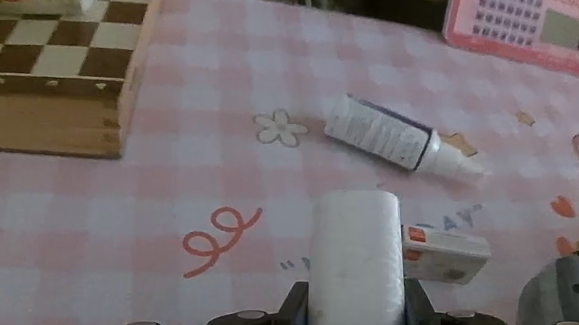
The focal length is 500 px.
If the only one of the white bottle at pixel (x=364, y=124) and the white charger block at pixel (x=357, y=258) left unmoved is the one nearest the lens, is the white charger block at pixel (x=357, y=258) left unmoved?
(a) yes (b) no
a
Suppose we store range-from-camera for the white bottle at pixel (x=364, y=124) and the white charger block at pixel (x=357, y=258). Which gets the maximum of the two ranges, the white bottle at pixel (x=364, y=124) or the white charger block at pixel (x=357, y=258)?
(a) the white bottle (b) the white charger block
a
